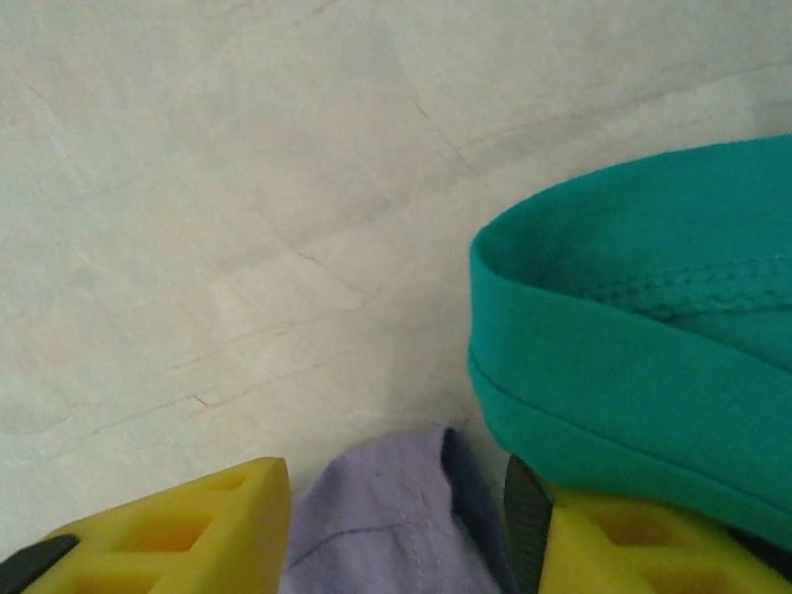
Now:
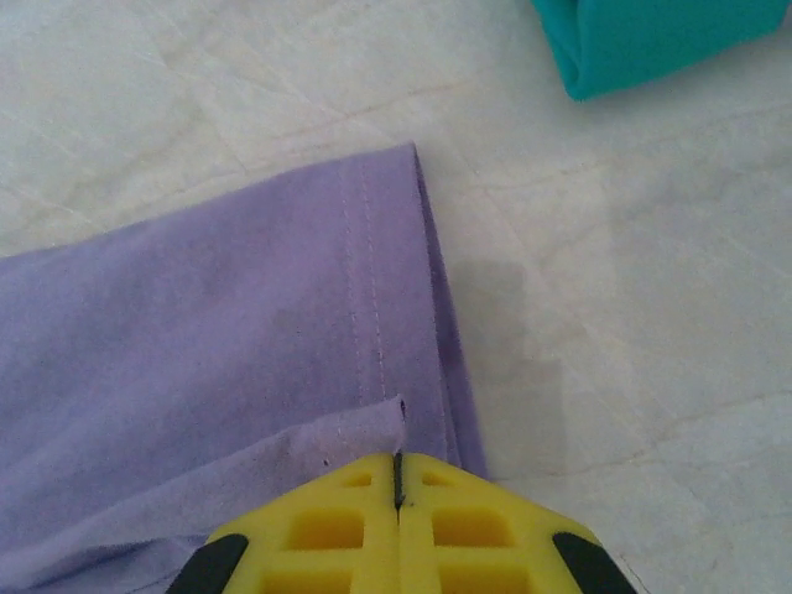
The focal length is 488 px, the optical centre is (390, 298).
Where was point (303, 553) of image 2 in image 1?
on the gripper
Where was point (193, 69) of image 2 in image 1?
out of view
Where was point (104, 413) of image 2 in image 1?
out of view
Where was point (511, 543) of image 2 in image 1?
on the gripper
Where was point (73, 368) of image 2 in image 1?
out of view
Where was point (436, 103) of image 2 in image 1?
out of view
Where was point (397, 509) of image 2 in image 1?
on the gripper
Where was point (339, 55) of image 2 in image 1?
out of view
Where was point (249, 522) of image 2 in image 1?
on the gripper
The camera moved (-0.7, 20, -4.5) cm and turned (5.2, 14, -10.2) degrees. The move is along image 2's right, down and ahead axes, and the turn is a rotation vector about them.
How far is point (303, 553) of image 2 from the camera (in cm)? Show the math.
In image 1: it moves with the camera, so can't triangulate
Estimated depth ≈ 6.0 cm
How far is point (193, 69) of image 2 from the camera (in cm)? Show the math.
In image 1: out of view, so can't triangulate
Estimated depth ≈ 15.7 cm
